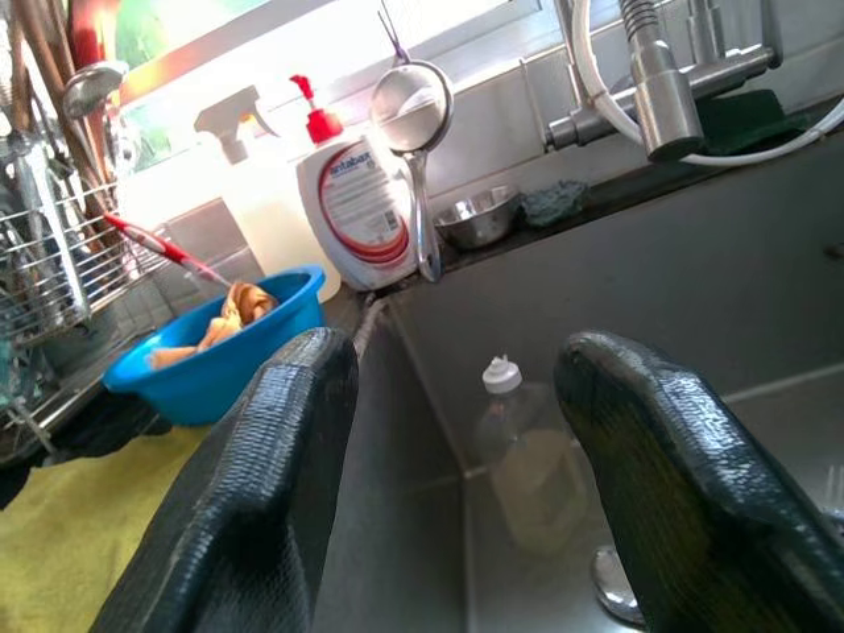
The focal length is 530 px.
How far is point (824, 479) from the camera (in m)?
0.41
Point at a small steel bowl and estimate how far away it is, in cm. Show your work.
Pixel: (479, 220)
Edge pixels: (442, 235), (518, 205)
Size in pixels = sqrt((518 - 442)**2 + (235 - 205)**2) = 82 px
Real size ~ 7.3 cm
Distance from the camera = focal length * real size / size in pixels = 530 * 7.3 / 82 = 47.2 cm
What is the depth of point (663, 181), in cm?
44.7
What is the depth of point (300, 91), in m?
0.46
